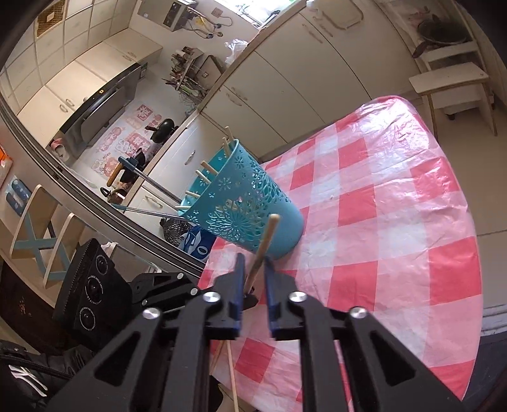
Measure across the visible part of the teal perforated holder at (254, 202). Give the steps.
Physical size ≈ 19.4 cm
Edges: (202, 169), (280, 257)
Size in the image = √((280 − 202)² + (257 − 169)²) = 118 px
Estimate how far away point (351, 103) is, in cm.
93.0
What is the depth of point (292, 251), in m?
0.284
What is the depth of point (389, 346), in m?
0.043
